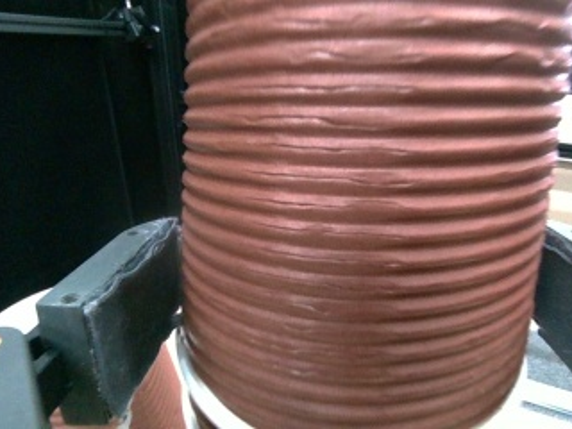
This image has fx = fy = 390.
Prompt: Please compare the spot at (11, 79) and the spot at (102, 79) and say which is nearer to the camera.
Response: the spot at (11, 79)

Prompt: Checking: how far is the spot at (106, 329) from my camera right now? Roughly is fine. Write numbers in words.
Response: sixty-seven millimetres

Prompt: Which one's nearer, the spot at (15, 63) or the spot at (90, 226)?
Response: the spot at (15, 63)

